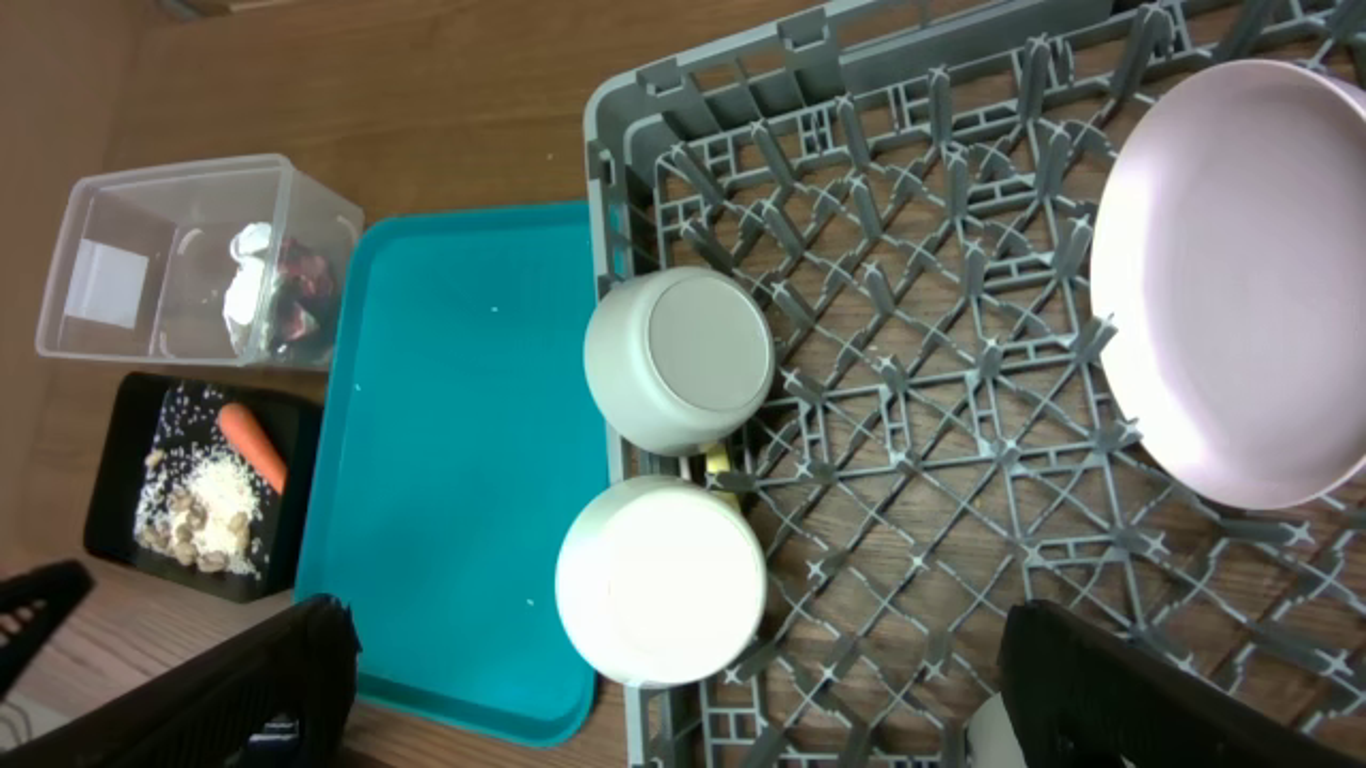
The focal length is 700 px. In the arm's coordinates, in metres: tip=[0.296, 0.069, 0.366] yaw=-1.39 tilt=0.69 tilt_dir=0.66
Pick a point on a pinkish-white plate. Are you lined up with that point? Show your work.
Pinkish-white plate: at (1230, 225)
Spot straight below the gripper: (889, 532)
Gap right in the picture ≈ 0.162 m
Gap up in the picture ≈ 0.142 m
Picture right, in the arm's axes = (cos(yaw), sin(yaw)) = (cos(-1.39), sin(-1.39)) = (0.180, -0.984)
Picture up, in the arm's axes = (-sin(yaw), cos(yaw)) = (0.984, 0.180)
Move = gap right · picture right + gap up · picture up = 0.162 · (0.180, -0.984) + 0.142 · (0.984, 0.180) = (0.169, -0.134) m
New position = tip + move = (0.296, 0.069) + (0.169, -0.134) = (0.465, -0.065) m
Length of the move = √(0.169² + (-0.134)²) = 0.216 m
Lined up (within 0.02 m)? 0.216 ≥ 0.02, so no
